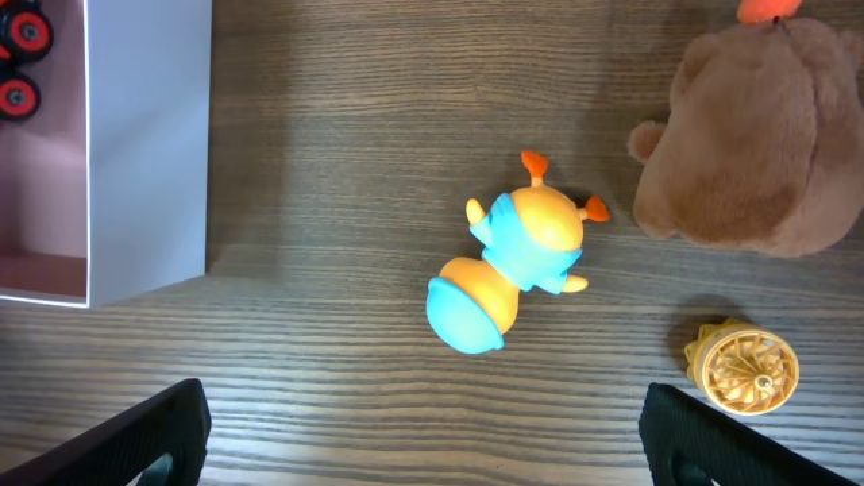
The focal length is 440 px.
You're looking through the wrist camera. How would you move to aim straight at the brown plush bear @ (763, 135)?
0.135 metres right and 0.037 metres up
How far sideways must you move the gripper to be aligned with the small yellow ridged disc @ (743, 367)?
0.174 metres right
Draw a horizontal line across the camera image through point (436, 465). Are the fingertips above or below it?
above
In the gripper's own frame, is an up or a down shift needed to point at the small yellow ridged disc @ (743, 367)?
down
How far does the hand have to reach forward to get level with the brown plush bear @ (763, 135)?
0.106 metres
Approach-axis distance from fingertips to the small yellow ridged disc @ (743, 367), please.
0.120 metres
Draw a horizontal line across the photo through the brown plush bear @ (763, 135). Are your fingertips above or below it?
below
